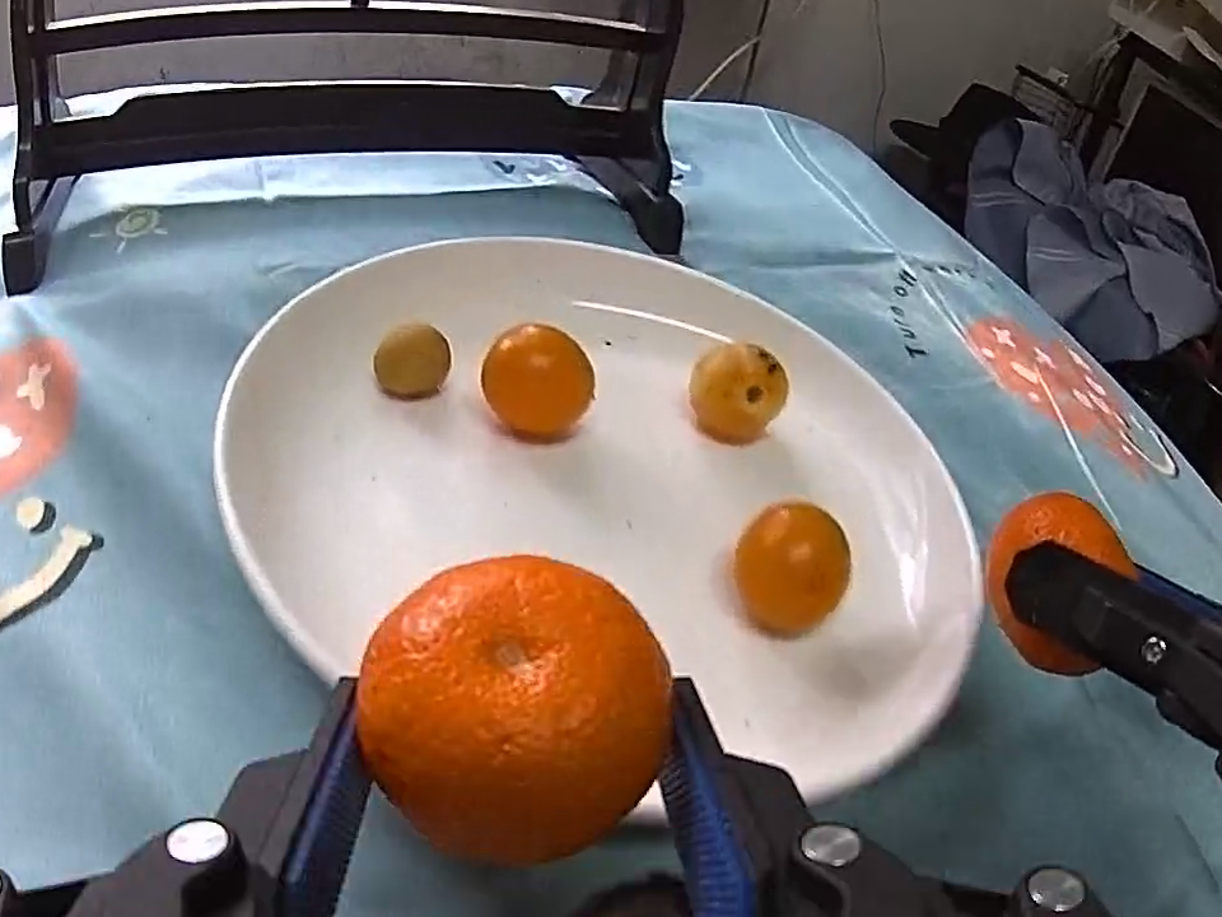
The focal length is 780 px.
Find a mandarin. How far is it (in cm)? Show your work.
Location: (514, 689)
Edges: (395, 803), (635, 611)
Size in the image = √((635 − 395)² + (803 − 611)²) = 307 px
Physical size ≈ 4.3 cm
Distance from the camera = focal length × physical size / size in the image = 780 × 4.3 / 307 = 10.9 cm
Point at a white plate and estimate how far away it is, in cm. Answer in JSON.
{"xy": [345, 494], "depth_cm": 24.4}
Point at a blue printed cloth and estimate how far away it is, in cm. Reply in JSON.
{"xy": [41, 741], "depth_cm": 17.1}
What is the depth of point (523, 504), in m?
0.26
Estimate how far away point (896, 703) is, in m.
0.20
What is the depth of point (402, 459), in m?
0.26
